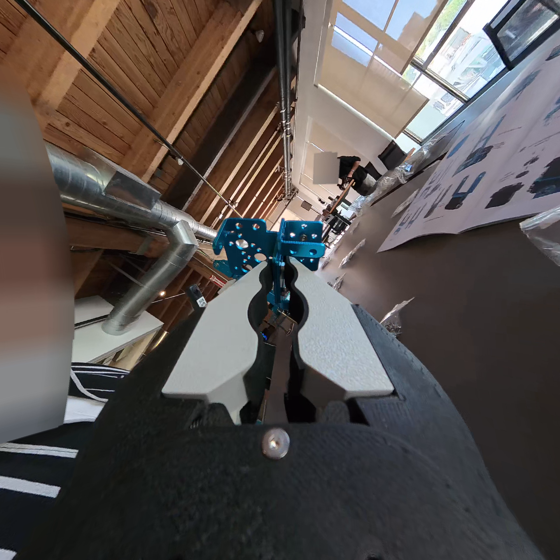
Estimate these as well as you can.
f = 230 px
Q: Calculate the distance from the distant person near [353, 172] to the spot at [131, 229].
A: approximately 3.56 metres
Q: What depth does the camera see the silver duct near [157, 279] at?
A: approximately 3.29 metres
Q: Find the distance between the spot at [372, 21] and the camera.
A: approximately 3.29 metres
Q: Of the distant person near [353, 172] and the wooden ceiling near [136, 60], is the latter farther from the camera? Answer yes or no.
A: no
